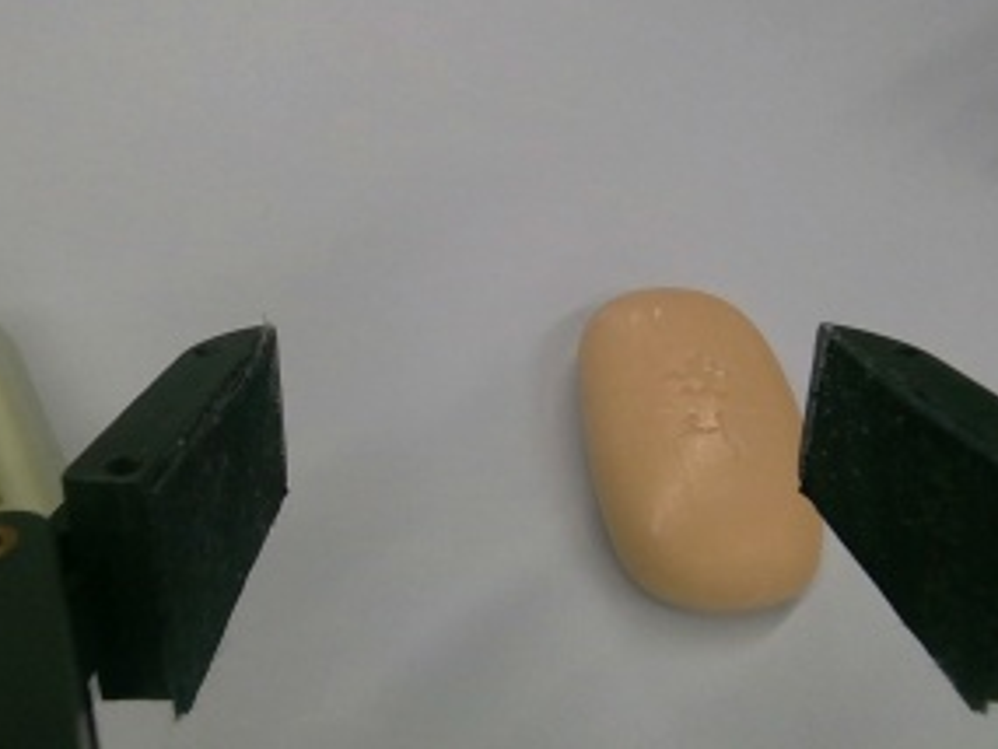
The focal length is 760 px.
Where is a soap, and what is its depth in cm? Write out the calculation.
Location: (691, 446)
Edge pixels: (663, 289), (728, 615)
Size in pixels = √((728 - 663)² + (615 - 289)²) = 332 px
Real size ≈ 8.8 cm
Depth = focal length × real size / size in pixels = 760 × 8.8 / 332 = 20.1 cm
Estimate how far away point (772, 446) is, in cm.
18.8
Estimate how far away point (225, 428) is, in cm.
7.9
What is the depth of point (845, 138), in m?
0.294
